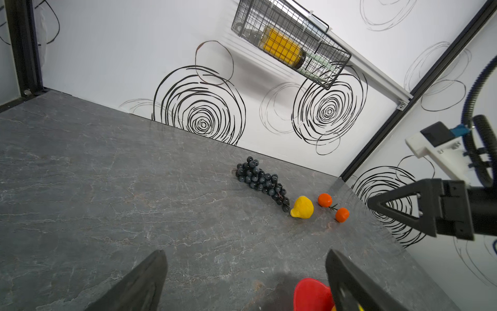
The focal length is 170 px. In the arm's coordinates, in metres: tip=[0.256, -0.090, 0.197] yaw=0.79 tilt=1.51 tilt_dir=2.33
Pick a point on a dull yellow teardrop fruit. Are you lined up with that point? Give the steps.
Dull yellow teardrop fruit: at (302, 210)
Spot straight below the gripper: below the picture
Gap right in the picture ≈ 0.244 m
Gap up in the picture ≈ 0.271 m
Picture right, in the arm's axes = (cos(yaw), sin(yaw)) = (cos(0.79), sin(0.79)) = (0.704, 0.710)
Picture up, in the arm's axes = (-sin(yaw), cos(yaw)) = (-0.710, 0.704)
Move = gap right × picture right + gap up × picture up = 0.244 × (0.704, 0.710) + 0.271 × (-0.710, 0.704) = (-0.021, 0.364) m
New position = tip + move = (0.256, -0.090) + (-0.021, 0.364) = (0.235, 0.274) m
Length of the move = √((-0.021)² + 0.364²) = 0.365 m
Lined up (within 0.02 m)? 0.365 ≥ 0.02, so no
